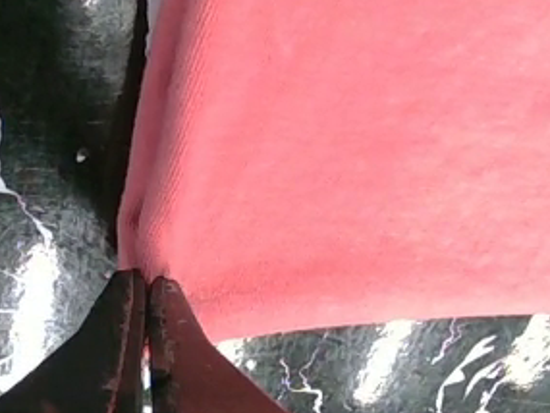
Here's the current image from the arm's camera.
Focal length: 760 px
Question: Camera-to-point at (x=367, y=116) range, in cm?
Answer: about 15.7 cm

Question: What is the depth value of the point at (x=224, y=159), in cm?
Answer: about 14.8 cm

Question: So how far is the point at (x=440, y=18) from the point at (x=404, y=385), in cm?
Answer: about 12.6 cm

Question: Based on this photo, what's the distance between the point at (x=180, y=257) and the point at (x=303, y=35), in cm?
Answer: about 5.2 cm

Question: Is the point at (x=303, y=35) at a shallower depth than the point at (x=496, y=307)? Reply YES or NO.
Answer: YES

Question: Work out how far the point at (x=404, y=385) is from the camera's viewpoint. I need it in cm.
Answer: about 23.7 cm

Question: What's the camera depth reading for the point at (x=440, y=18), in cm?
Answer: about 14.9 cm

